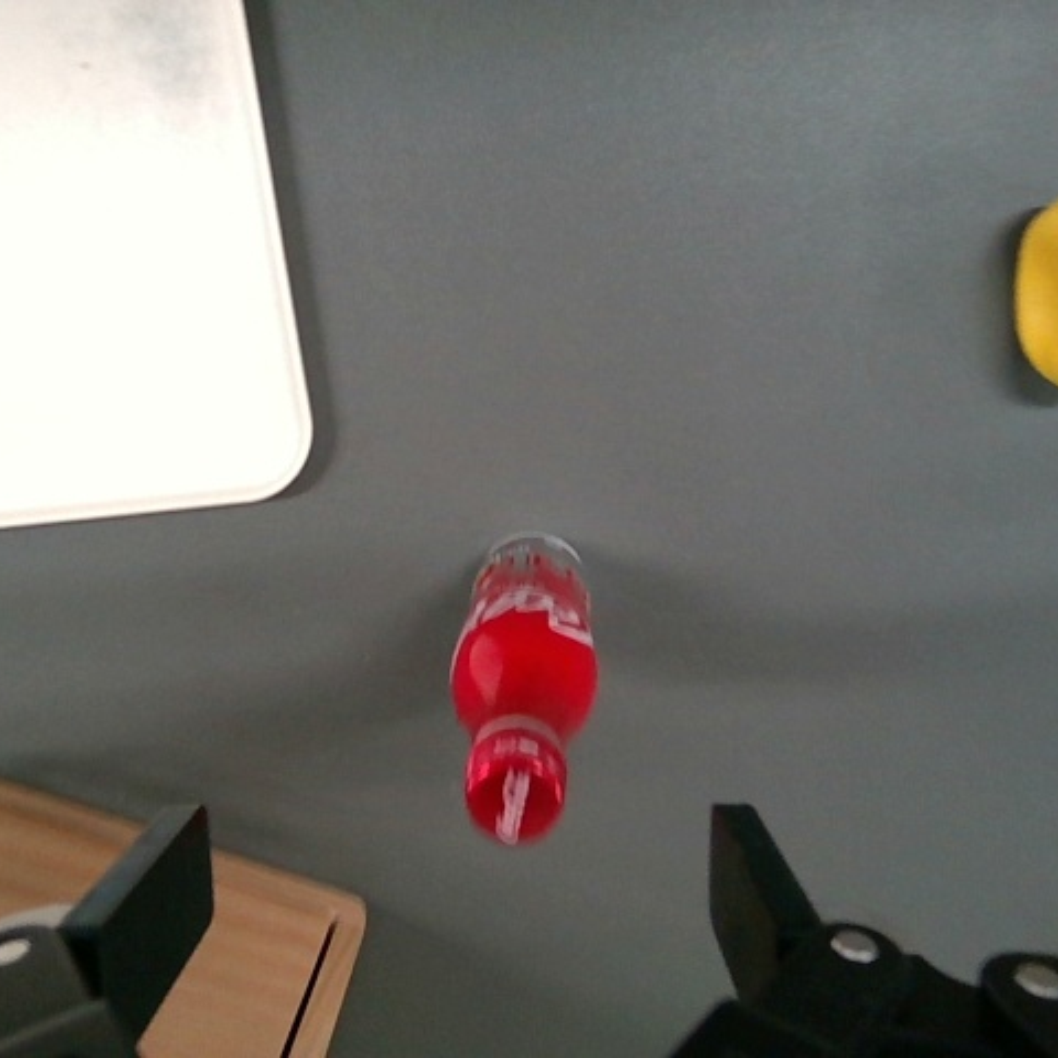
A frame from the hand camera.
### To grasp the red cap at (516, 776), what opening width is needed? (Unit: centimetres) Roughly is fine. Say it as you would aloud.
three centimetres

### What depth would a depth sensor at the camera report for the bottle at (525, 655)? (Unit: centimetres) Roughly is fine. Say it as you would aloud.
twenty-eight centimetres

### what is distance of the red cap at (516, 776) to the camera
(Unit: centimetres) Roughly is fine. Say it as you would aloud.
twenty-three centimetres

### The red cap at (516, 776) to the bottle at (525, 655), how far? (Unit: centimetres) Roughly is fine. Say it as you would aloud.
six centimetres

